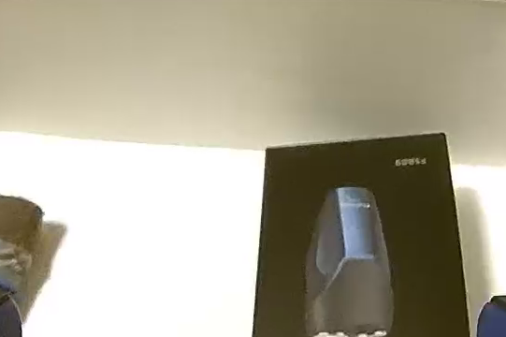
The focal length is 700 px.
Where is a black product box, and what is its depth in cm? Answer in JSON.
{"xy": [363, 315], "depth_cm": 24.2}
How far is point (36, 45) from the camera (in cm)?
34.0
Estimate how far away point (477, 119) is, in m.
0.303
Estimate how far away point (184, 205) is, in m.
0.348
